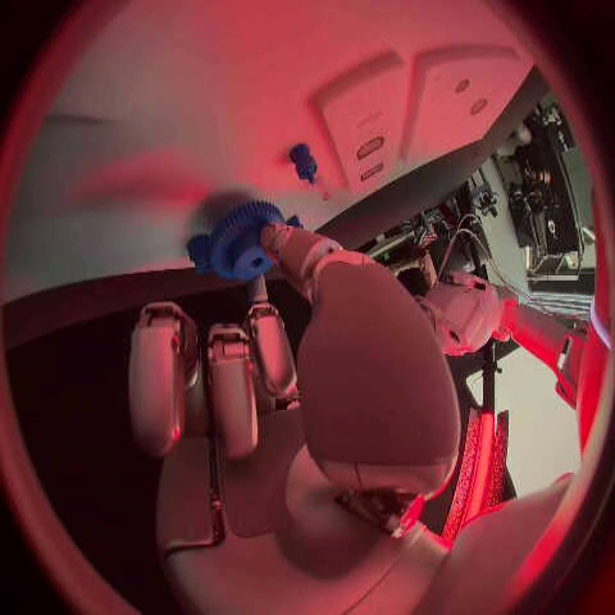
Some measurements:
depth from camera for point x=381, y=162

It's 12.7 centimetres away.

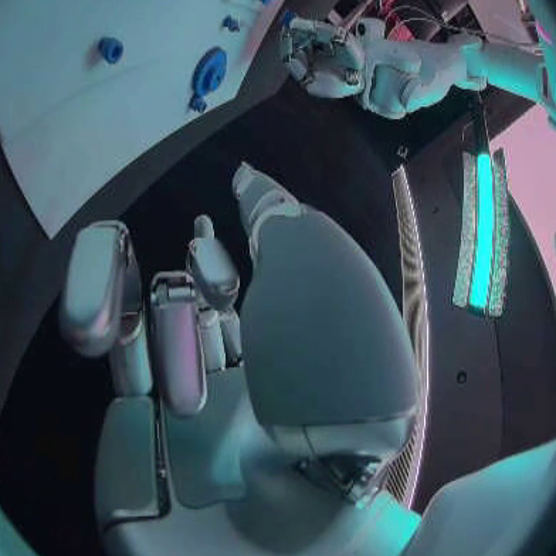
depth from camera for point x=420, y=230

It's 165.2 centimetres away.

